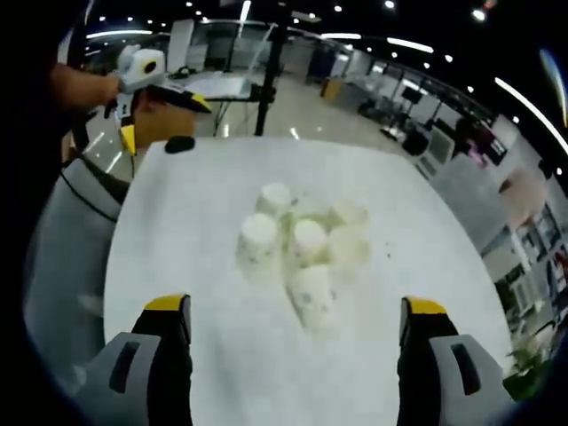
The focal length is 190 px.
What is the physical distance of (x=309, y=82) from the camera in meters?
4.795

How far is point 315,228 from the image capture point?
278mm

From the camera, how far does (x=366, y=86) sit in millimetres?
4117

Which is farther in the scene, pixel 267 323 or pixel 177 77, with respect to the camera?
pixel 177 77

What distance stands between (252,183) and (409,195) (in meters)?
0.568

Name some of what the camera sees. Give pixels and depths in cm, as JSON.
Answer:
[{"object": "cups", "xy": [302, 253], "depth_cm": 26.4}]

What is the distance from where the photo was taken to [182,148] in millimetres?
457

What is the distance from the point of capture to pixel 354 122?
3853 mm

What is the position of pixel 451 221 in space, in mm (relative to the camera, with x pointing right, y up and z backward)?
(687, -25, -607)

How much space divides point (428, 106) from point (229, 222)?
228.50 inches

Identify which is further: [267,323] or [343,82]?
[343,82]

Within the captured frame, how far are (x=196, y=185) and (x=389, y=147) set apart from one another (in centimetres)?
401.0

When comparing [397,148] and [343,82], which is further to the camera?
[343,82]

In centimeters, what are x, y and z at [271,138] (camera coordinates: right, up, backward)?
(-7.8, 27.2, -61.7)

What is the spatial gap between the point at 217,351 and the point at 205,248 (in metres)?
0.173

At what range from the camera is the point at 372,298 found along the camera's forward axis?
0.310 metres

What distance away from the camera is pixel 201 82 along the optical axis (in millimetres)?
550

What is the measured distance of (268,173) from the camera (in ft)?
1.561
